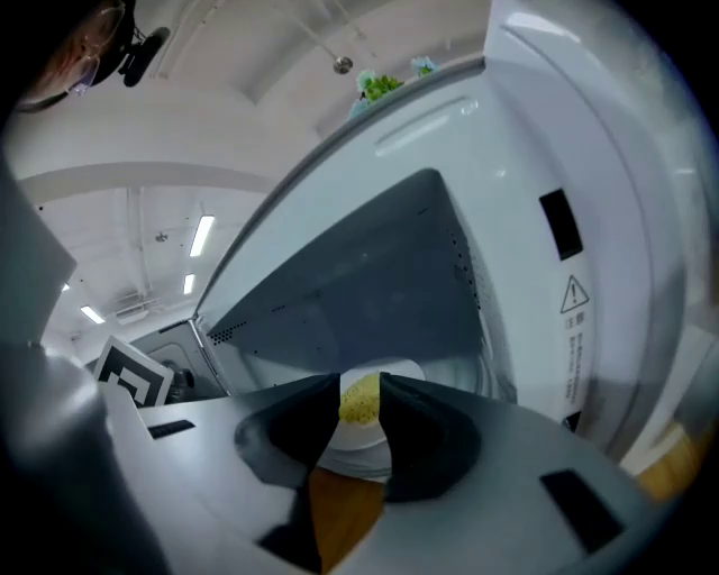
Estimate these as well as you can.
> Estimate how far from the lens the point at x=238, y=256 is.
approx. 9.4 cm
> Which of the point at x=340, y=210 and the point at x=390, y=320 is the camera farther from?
the point at x=390, y=320
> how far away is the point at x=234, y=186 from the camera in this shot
approx. 111.1 cm
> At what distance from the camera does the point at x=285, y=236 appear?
approx. 7.7 cm
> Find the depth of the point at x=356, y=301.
approx. 37.0 cm
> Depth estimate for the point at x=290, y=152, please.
approx. 167.0 cm
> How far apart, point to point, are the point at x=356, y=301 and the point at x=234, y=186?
approx. 157.3 cm
